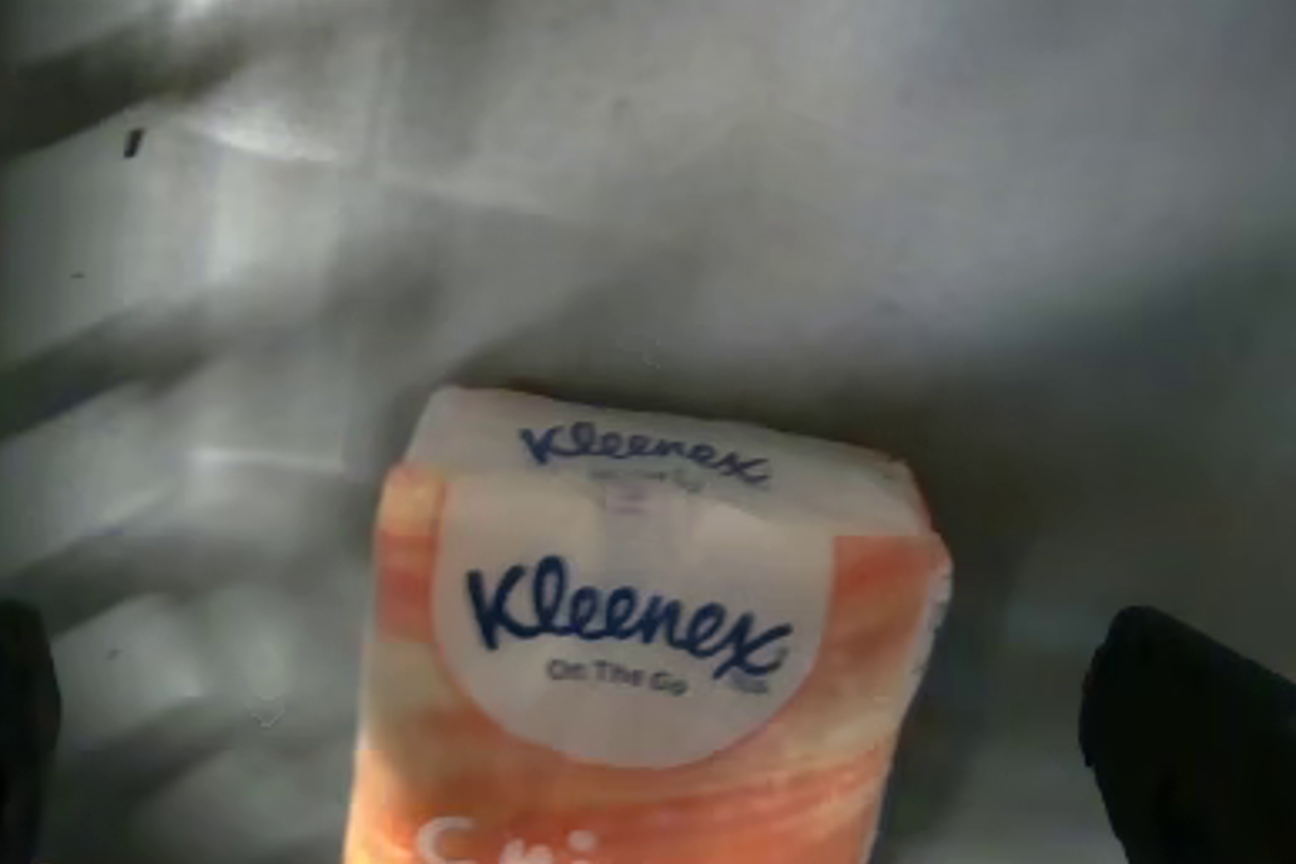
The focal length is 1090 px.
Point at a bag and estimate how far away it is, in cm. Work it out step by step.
Position in the image: (661, 581)
Edge pixels: (373, 632), (916, 686)
Size in pixels = √((916 − 373)² + (686 − 632)²) = 546 px
Real size ≈ 5.2 cm
Depth = focal length × real size ÷ size in pixels = 1090 × 5.2 ÷ 546 = 10.4 cm
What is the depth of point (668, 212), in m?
0.116
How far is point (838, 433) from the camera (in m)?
0.119
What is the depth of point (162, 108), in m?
0.119
